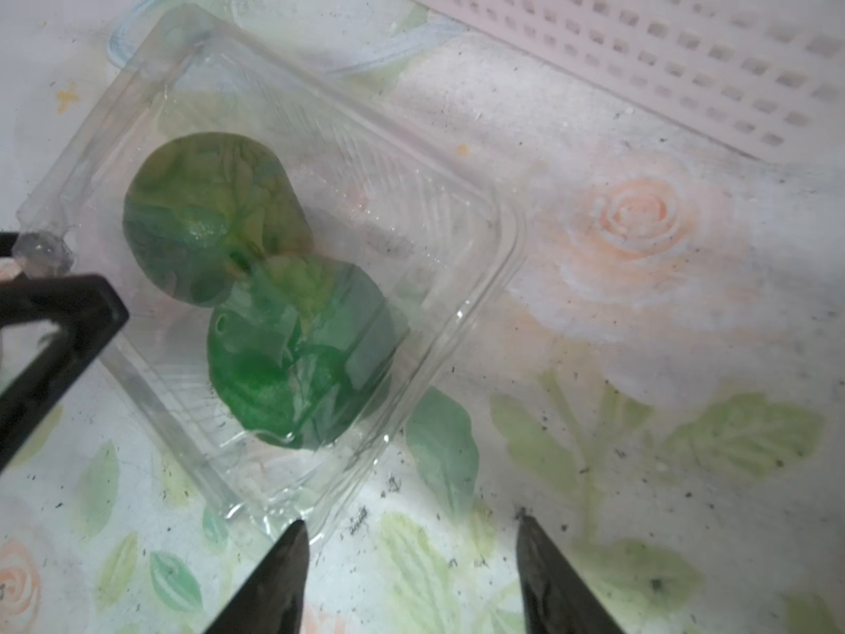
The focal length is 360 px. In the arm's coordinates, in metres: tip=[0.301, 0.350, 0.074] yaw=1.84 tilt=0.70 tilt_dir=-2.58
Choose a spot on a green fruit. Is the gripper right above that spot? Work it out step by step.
Green fruit: at (213, 212)
Where the gripper would land: (445, 484)
Gap right in the picture: about -0.082 m
Gap up in the picture: about 0.100 m
Picture right, in the arm's axes = (cos(yaw), sin(yaw)) = (cos(1.84), sin(1.84)) = (-0.266, 0.964)
Picture up, in the arm's axes = (-sin(yaw), cos(yaw)) = (-0.964, -0.266)
Move = gap right * picture right + gap up * picture up = -0.082 * (-0.266, 0.964) + 0.100 * (-0.964, -0.266) = (-0.075, -0.106) m
Goal = tip + move = (0.301, 0.350) + (-0.075, -0.106) = (0.226, 0.244) m
Distance to move = sqrt((-0.075)^2 + (-0.106)^2) = 0.130 m
Lined up (within 0.02 m)? 0.130 >= 0.02, so no
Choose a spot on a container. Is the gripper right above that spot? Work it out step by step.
Container: at (403, 214)
Where the gripper would land: (445, 484)
Gap right in the picture: about -0.020 m
Gap up in the picture: about 0.121 m
Picture right, in the arm's axes = (cos(yaw), sin(yaw)) = (cos(1.84), sin(1.84)) = (-0.266, 0.964)
Picture up, in the arm's axes = (-sin(yaw), cos(yaw)) = (-0.964, -0.266)
Move = gap right * picture right + gap up * picture up = -0.020 * (-0.266, 0.964) + 0.121 * (-0.964, -0.266) = (-0.111, -0.051) m
Goal = tip + move = (0.301, 0.350) + (-0.111, -0.051) = (0.190, 0.299) m
Distance to move = sqrt((-0.111)^2 + (-0.051)^2) = 0.122 m
Lined up (within 0.02 m)? 0.122 >= 0.02, so no
